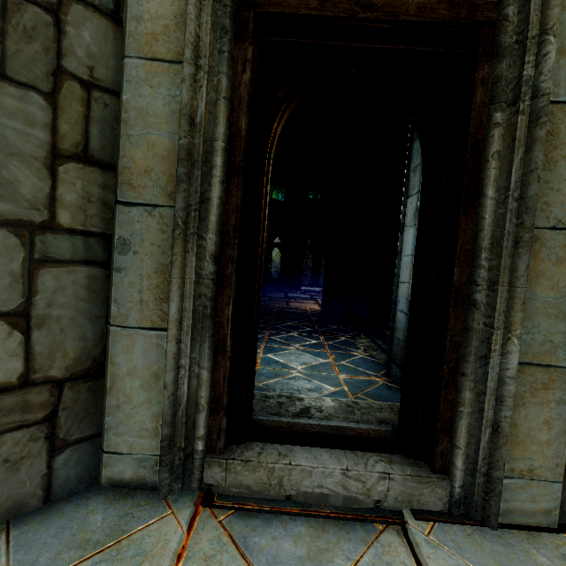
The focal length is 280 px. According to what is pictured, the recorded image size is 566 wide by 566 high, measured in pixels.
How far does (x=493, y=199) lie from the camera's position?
1.50 metres

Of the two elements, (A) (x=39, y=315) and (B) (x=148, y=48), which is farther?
(B) (x=148, y=48)

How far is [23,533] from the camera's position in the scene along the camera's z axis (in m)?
1.31

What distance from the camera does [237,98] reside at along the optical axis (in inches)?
61.0

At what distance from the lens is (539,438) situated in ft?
5.03

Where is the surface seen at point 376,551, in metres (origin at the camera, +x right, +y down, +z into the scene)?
(0.46, 1.32, 1.39)

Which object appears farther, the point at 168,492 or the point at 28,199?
the point at 168,492

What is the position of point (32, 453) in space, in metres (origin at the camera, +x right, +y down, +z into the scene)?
(-1.25, 0.85, 1.41)

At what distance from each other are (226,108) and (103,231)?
37.1 inches

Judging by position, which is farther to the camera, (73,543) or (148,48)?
(148,48)

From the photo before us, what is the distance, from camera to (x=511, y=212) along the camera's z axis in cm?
148

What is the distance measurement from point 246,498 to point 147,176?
1.88 metres

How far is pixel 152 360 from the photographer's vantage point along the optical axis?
5.11 feet

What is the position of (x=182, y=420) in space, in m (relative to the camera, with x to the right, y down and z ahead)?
(-0.56, 0.76, 1.57)

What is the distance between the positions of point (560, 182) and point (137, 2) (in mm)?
2402

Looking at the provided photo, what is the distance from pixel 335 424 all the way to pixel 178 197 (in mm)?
1826

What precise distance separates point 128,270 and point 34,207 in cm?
49

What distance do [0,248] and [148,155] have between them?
0.80m

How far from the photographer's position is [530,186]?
4.68ft

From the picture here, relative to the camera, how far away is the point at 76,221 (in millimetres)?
1445

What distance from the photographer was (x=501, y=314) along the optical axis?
1.51 metres
